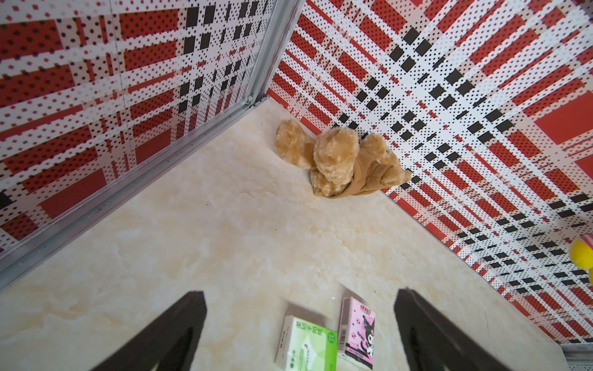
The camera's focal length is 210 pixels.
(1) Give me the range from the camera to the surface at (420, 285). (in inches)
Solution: 18.3 inches.
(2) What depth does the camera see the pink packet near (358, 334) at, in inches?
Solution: 12.1 inches.
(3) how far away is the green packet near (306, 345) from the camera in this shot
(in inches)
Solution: 10.4 inches.
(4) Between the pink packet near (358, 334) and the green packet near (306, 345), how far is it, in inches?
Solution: 3.5 inches.
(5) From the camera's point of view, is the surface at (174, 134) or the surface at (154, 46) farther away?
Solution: The surface at (174, 134).
